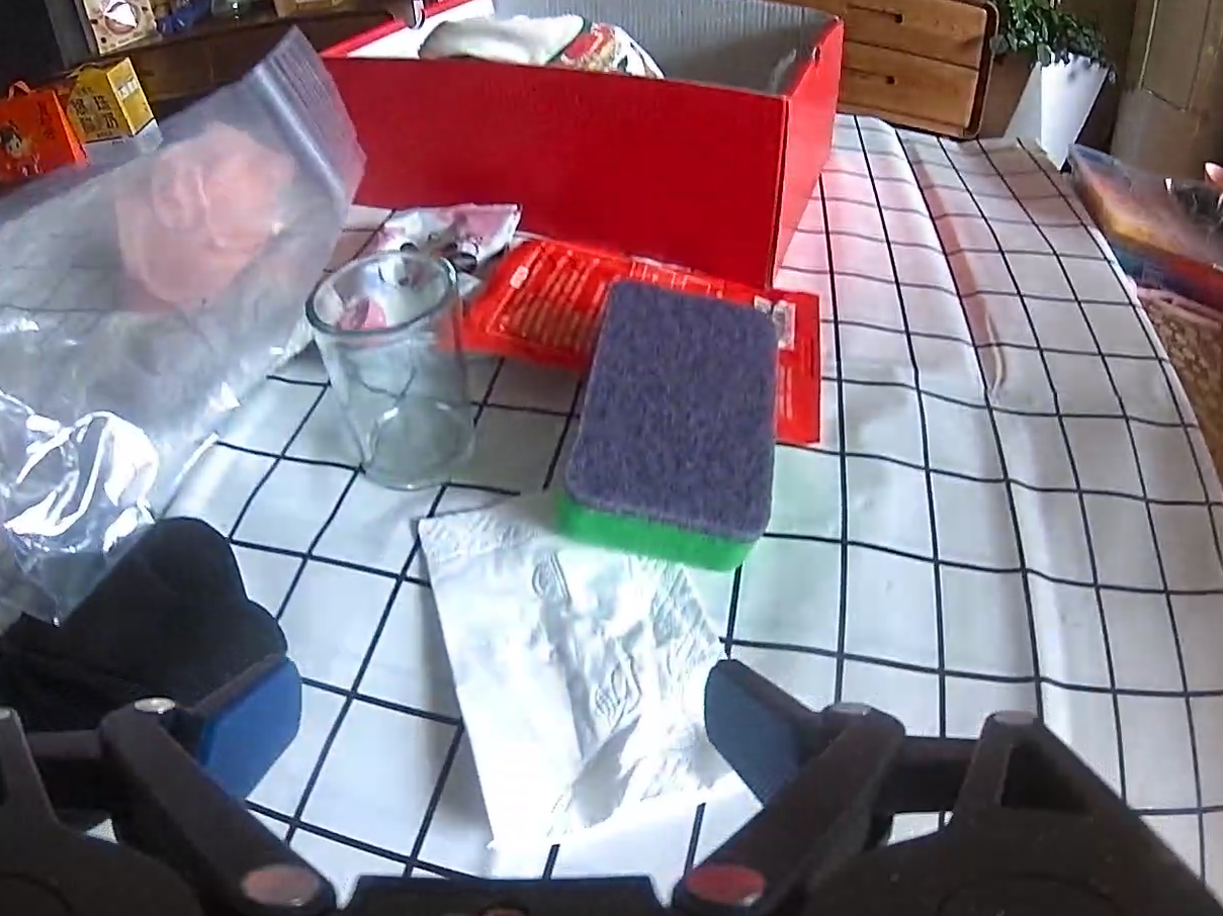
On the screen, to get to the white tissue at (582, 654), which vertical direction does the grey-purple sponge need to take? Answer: Down.
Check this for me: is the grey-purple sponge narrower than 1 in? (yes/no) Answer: No.
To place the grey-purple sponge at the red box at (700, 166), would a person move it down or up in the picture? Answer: Up.
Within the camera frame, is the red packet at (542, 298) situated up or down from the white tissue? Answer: Up.
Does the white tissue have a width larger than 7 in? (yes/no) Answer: No.
